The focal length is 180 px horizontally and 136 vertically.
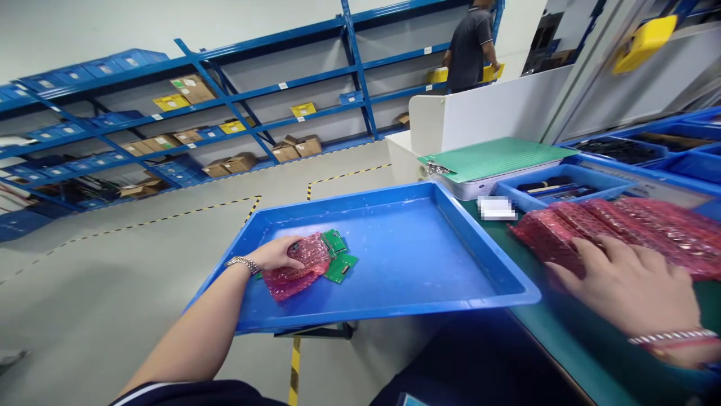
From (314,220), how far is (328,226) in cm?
6.8

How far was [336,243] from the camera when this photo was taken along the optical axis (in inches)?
16.92

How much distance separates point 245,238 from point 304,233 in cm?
15.2

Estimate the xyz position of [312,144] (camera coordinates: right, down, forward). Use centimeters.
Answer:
(-87.5, -134.1, 300.3)

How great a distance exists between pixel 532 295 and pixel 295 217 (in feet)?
1.842

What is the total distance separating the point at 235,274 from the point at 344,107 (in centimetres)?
312.9

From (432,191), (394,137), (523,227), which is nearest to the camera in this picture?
(523,227)

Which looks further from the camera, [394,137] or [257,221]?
[394,137]

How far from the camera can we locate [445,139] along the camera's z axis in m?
0.531

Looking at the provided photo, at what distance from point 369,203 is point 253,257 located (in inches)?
13.00

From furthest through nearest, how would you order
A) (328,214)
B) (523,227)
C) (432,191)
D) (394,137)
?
(394,137), (328,214), (432,191), (523,227)

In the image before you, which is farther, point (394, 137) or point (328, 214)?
point (394, 137)

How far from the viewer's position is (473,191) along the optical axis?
46.1cm

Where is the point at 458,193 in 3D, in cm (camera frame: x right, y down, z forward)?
(26.4, -4.0, 48.9)

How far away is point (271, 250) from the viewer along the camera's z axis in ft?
1.102

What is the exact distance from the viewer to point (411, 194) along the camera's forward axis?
51.3 centimetres

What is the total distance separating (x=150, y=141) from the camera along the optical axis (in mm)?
2726

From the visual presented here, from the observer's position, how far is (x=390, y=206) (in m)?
0.518

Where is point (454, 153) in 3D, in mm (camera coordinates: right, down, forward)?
(284, -209, 550)

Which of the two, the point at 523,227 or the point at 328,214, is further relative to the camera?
the point at 328,214

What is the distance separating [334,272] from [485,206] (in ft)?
1.358

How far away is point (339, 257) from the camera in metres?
0.409

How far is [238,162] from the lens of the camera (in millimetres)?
3002
